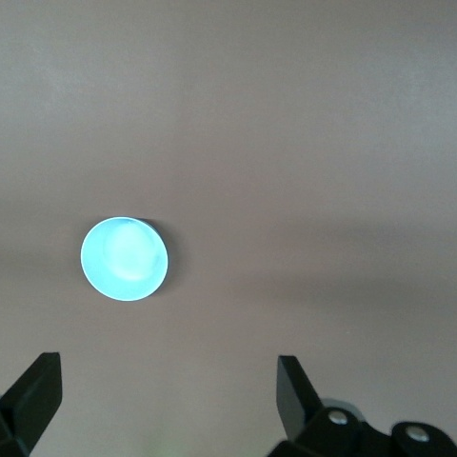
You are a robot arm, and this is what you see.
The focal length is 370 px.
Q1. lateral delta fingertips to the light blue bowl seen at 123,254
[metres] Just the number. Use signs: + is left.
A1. +0.093

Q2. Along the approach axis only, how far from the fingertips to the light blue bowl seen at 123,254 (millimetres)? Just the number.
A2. 376

